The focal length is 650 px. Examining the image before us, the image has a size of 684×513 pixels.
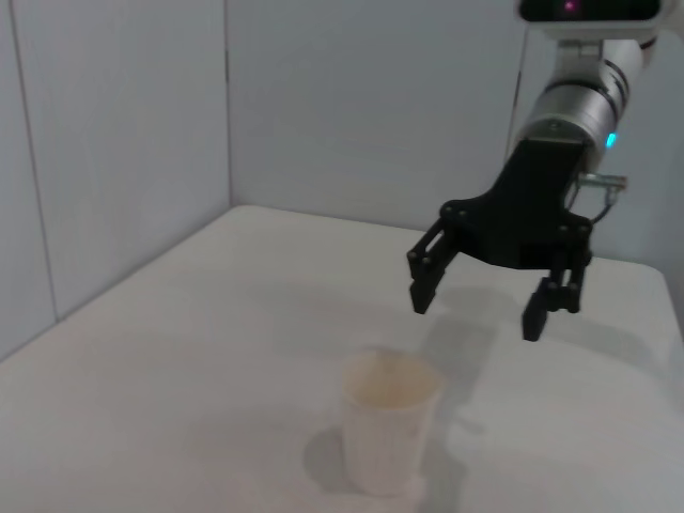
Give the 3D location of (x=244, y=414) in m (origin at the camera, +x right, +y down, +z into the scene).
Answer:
(-0.074, 0.126, 0.531)

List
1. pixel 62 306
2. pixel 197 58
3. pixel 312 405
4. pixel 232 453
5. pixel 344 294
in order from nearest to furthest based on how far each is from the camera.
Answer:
pixel 232 453 → pixel 312 405 → pixel 62 306 → pixel 344 294 → pixel 197 58

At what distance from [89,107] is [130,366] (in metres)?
0.257

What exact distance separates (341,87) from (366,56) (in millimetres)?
53

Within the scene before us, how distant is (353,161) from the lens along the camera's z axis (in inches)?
36.49

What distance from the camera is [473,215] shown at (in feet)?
1.387

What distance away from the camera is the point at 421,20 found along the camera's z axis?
827mm

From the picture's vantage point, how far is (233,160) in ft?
3.190

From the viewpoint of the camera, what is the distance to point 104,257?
2.296 feet

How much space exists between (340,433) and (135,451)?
0.155 m

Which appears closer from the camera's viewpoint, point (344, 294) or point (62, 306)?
point (62, 306)

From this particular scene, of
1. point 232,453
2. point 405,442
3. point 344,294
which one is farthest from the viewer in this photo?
point 344,294

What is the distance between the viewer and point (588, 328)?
0.699 m

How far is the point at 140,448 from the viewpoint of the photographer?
1.597ft

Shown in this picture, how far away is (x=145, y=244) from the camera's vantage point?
30.66 inches

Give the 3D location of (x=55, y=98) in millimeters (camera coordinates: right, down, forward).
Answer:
(-252, -145, 593)

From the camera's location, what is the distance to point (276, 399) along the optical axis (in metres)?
0.552

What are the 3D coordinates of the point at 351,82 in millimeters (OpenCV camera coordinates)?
(22, -238, 881)

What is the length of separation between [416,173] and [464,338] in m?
0.318

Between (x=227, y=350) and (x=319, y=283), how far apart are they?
17.3 centimetres

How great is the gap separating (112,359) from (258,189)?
44.5cm

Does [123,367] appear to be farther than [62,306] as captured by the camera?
No
